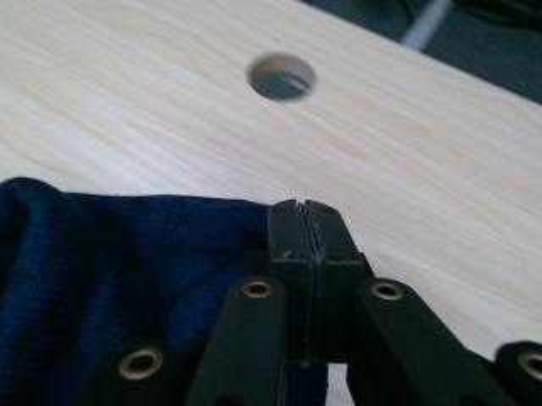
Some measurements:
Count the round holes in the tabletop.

One

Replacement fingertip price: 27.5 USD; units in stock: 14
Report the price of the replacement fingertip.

The replacement fingertip costs 27.5 USD.

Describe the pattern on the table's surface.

Light wood grain

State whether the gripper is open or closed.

Closed

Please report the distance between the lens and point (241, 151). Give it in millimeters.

236

